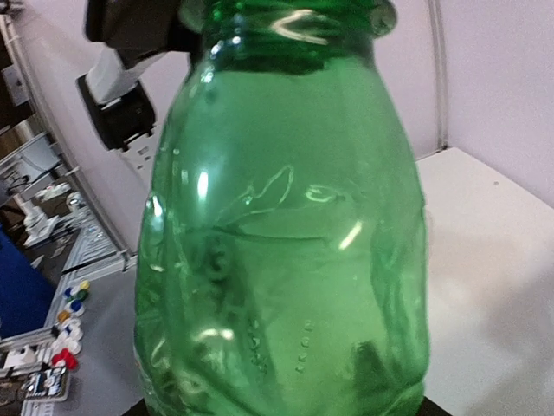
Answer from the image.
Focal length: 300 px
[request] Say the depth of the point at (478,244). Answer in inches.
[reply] 19.4 in
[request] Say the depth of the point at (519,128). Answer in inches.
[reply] 20.8 in
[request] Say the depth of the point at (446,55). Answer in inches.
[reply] 26.5 in
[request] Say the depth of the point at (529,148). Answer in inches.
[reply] 20.4 in
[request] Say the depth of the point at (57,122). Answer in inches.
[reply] 21.4 in
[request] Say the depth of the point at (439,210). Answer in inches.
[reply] 23.8 in
